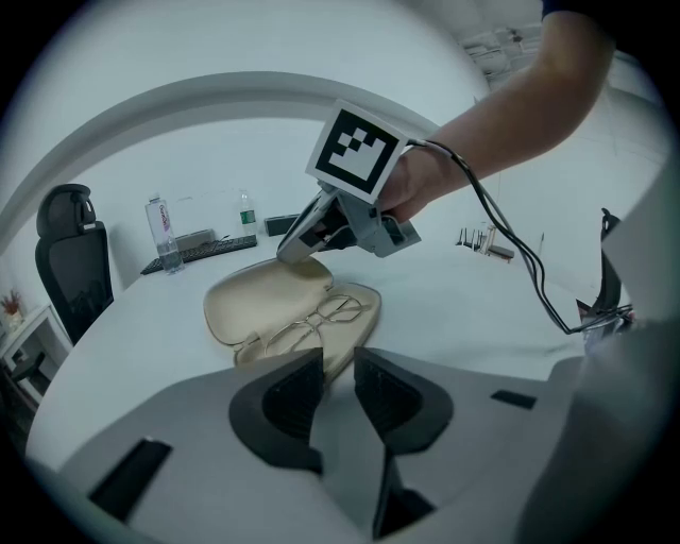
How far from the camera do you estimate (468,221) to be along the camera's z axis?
1.721 meters

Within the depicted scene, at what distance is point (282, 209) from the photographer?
2.497 ft

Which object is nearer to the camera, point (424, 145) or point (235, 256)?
point (424, 145)

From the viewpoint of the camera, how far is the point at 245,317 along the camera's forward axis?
0.539ft

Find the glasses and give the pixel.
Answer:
[320, 319]

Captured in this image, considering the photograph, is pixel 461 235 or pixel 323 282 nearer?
pixel 323 282

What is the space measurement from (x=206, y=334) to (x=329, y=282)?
18.2 centimetres

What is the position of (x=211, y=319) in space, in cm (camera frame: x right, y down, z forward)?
(-14.5, 5.5, 14.7)

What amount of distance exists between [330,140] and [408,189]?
0.283ft

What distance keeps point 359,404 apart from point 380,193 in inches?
7.13

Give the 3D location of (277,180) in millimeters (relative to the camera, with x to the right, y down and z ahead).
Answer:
(-310, -443, 696)

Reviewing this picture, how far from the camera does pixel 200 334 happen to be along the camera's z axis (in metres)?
0.162

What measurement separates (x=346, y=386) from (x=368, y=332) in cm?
6.4

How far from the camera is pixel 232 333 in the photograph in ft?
0.493

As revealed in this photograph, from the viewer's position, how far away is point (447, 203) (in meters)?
1.394

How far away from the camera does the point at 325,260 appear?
0.373m

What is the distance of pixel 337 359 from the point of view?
13.1 cm

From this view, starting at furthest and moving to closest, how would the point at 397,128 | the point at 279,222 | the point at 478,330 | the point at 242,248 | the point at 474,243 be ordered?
the point at 474,243
the point at 397,128
the point at 279,222
the point at 242,248
the point at 478,330
